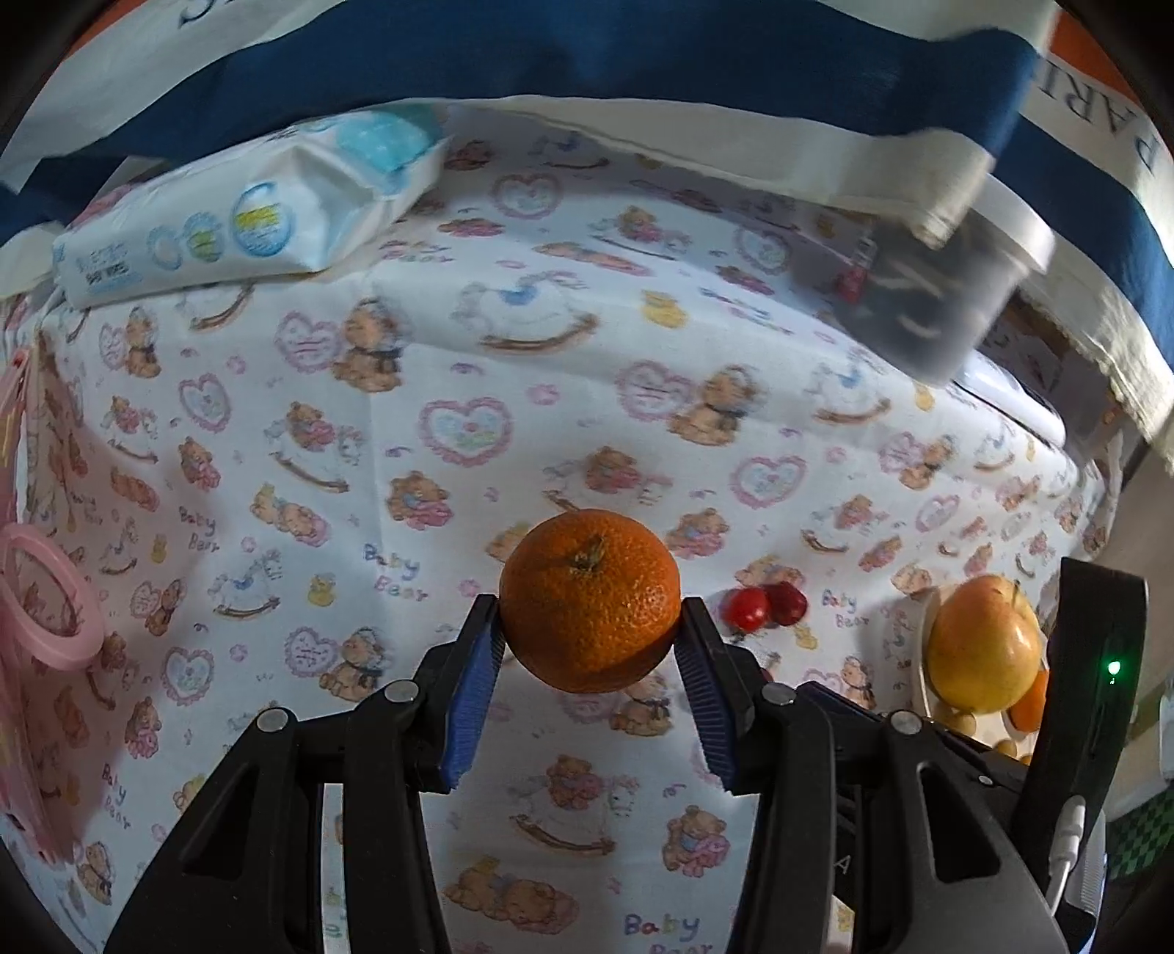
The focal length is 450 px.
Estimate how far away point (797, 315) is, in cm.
17.6
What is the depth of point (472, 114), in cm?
18.9
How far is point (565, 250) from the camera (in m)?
0.17
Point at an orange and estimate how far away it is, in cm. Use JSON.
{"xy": [588, 594], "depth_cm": 10.2}
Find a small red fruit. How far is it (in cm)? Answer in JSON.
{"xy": [743, 607], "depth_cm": 21.8}
